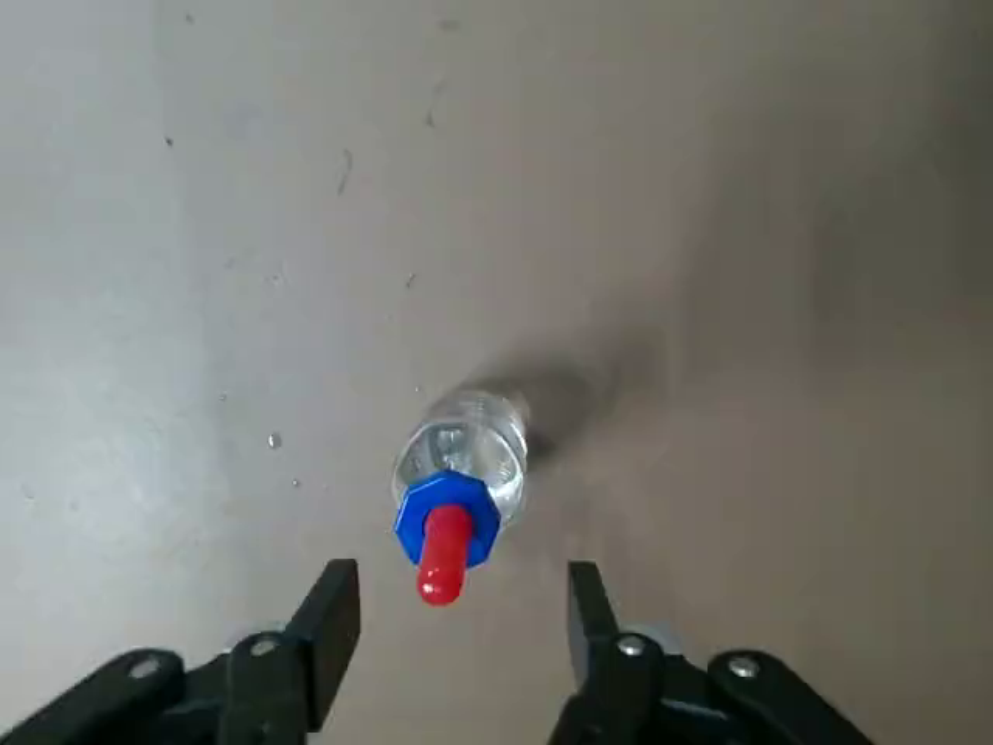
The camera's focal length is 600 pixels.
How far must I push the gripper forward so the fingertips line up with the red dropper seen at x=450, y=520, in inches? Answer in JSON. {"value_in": 1.7}
